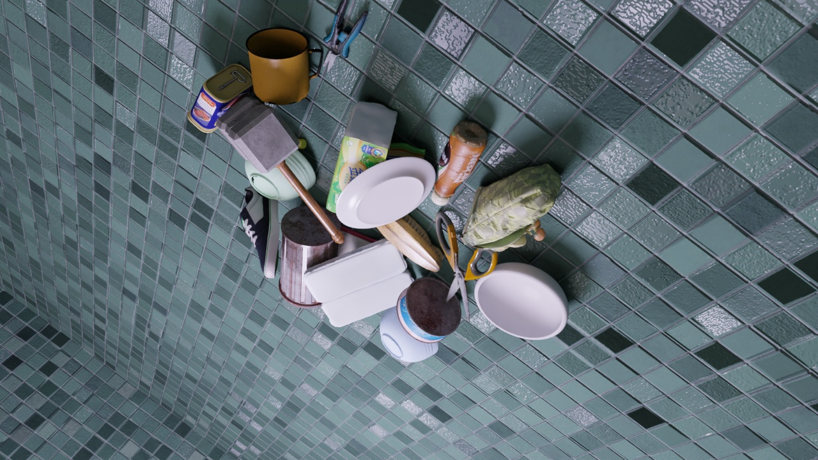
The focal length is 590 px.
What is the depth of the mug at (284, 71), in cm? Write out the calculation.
Edges: (282, 27), (282, 105)
Real size across the line of sight ~ 13.2 cm
Size in the image = 105 - 27 = 78 px
Distance from the camera = focal length * real size / size in the image = 590 * 13.2 / 78 = 99.8 cm
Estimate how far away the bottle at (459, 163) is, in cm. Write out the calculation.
Edges: (476, 122), (435, 204)
Real size across the line of sight ~ 15.3 cm
Size in the image = sqrt((476 - 435)**2 + (204 - 122)**2) = 92 px
Distance from the camera = focal length * real size / size in the image = 590 * 15.3 / 92 = 98.1 cm
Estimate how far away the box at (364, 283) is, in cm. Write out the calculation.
Edges: (315, 300), (407, 264)
Real size across the line of sight ~ 20.6 cm
Size in the image = sqrt((407 - 315)**2 + (300 - 264)**2) = 99 px
Distance from the camera = focal length * real size / size in the image = 590 * 20.6 / 99 = 122.8 cm
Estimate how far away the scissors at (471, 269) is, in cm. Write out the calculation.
Edges: (439, 211), (468, 319)
Real size across the line of sight ~ 21.1 cm
Size in the image = sqrt((468 - 439)**2 + (319 - 211)**2) = 112 px
Distance from the camera = focal length * real size / size in the image = 590 * 21.1 / 112 = 111.2 cm
